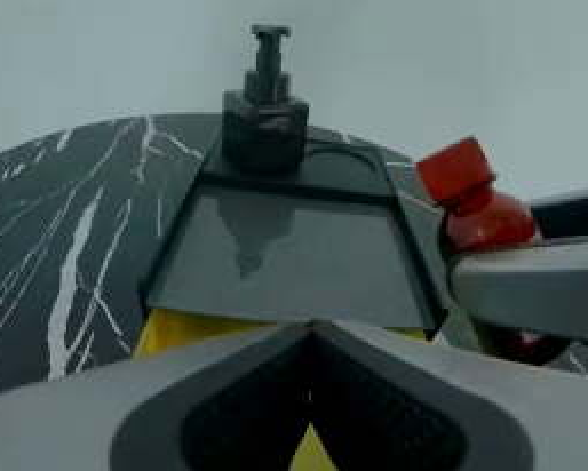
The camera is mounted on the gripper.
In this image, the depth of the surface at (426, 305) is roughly 10.0 inches.
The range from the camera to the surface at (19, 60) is 25.8 inches.
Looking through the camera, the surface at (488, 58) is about 22.6 inches away.
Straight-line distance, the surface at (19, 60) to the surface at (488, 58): 43.3 inches.
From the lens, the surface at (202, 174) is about 13.1 inches away.
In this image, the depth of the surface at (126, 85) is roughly 26.8 inches.
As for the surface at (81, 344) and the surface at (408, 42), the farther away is the surface at (408, 42).
